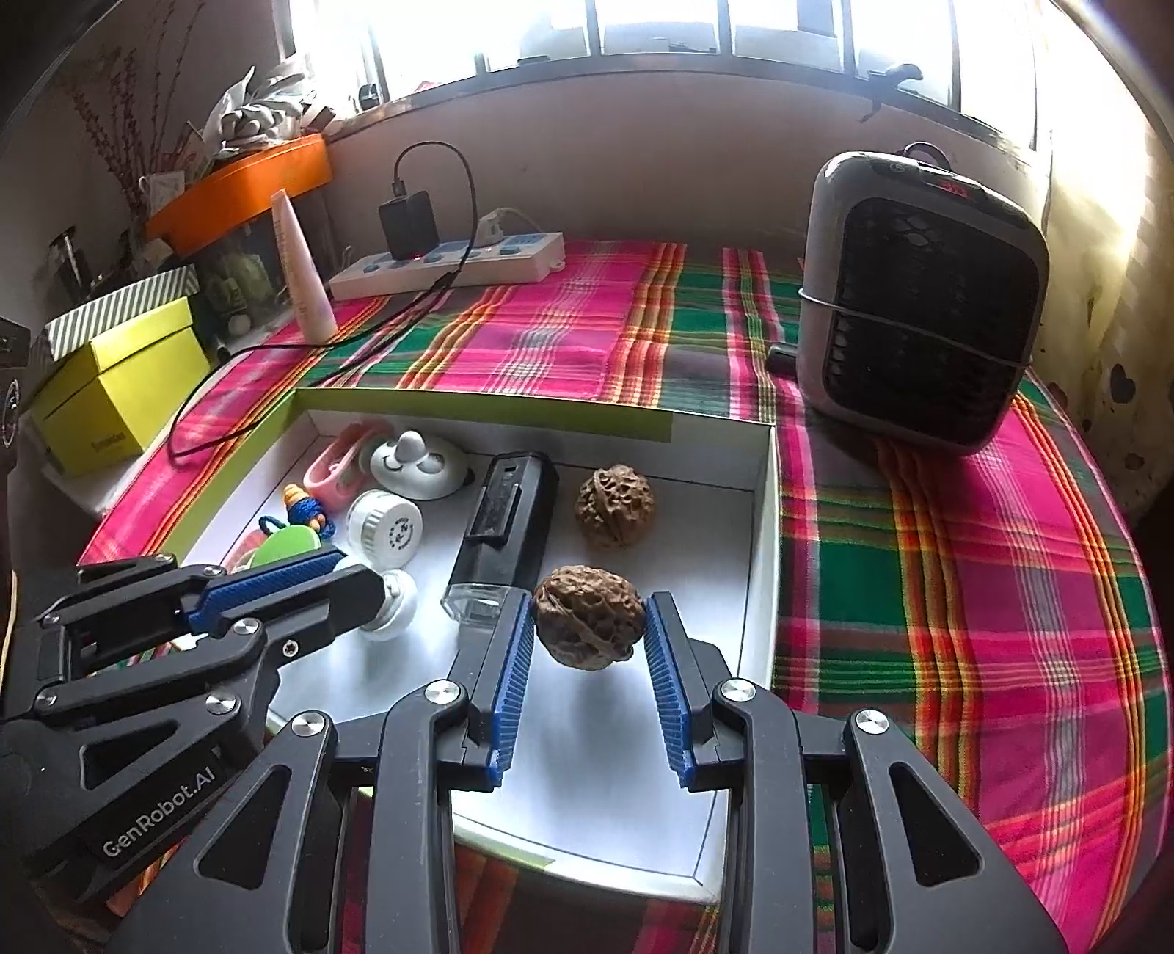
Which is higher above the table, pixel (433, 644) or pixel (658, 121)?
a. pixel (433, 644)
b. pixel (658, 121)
b
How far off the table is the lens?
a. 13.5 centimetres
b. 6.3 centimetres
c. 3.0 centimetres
a
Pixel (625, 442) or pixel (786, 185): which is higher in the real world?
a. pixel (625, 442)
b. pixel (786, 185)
b
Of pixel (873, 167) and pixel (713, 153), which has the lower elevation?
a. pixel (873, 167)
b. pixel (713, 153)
b
